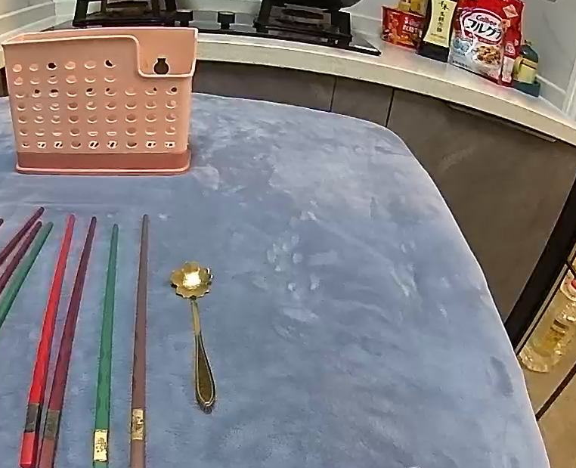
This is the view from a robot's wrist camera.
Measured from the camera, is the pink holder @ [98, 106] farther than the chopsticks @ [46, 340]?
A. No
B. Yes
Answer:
B
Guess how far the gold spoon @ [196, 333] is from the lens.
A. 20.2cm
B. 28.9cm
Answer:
B
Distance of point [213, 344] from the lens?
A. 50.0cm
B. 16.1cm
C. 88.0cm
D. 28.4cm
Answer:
D
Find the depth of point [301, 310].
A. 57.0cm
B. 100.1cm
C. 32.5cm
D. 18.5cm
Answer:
C
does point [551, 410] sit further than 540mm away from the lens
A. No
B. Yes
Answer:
B
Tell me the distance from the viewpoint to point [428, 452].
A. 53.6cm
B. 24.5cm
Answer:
B
